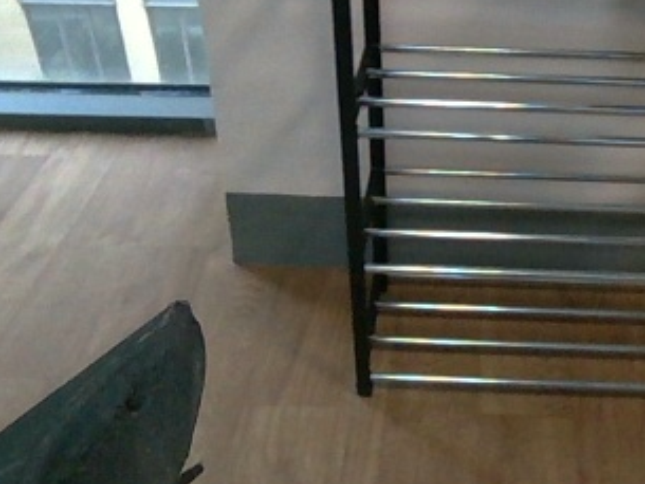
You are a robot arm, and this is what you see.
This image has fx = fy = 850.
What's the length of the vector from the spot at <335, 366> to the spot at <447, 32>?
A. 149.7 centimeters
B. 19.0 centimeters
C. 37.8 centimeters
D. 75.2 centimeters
C

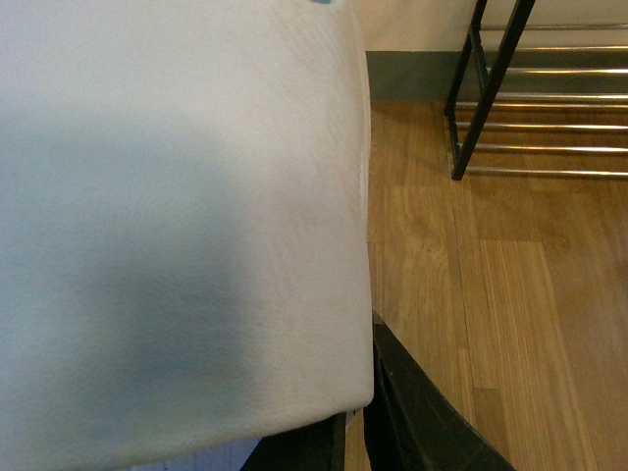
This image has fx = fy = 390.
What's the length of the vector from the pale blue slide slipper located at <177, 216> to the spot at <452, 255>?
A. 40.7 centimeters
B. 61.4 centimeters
B

